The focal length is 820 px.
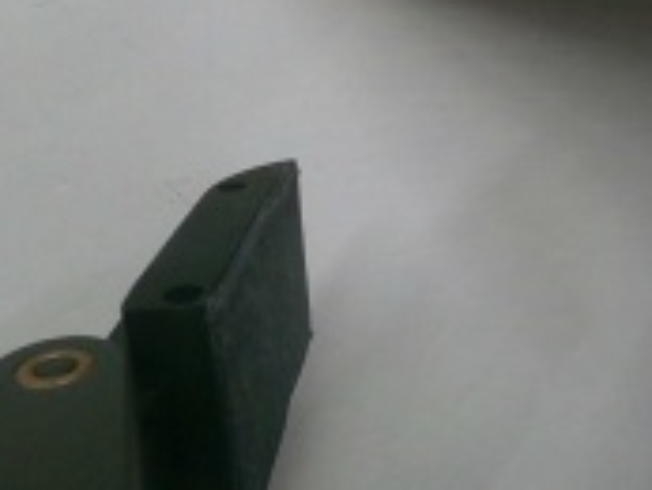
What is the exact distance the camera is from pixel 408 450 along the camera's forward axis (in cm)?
11.3

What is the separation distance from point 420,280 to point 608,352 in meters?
0.031

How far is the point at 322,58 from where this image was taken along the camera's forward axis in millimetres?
141

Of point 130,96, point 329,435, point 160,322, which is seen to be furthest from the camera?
point 130,96

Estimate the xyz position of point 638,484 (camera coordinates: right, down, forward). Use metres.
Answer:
(0.045, 0.034, 0.112)

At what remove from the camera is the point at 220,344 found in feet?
0.229

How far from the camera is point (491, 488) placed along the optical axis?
0.364ft

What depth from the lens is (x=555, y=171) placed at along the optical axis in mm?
134

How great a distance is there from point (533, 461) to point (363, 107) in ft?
0.207

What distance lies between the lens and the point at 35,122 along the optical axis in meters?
0.133

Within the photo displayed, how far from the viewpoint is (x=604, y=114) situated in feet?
0.455

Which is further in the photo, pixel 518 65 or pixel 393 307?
pixel 518 65

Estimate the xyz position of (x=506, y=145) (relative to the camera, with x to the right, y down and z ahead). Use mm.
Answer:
(31, -17, 135)

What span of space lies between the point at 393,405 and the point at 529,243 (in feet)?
0.113

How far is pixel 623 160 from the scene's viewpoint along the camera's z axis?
0.135 meters

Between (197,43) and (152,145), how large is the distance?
0.069 feet

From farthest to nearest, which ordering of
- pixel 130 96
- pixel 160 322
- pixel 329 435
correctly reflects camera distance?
pixel 130 96, pixel 329 435, pixel 160 322

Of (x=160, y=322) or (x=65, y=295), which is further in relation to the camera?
(x=65, y=295)

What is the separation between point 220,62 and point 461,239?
0.050 meters

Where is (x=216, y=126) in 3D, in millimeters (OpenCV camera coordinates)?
(-17, -19, 134)

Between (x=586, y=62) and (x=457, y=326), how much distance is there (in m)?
0.058

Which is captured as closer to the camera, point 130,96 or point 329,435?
point 329,435

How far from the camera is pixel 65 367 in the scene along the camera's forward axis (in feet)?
0.232
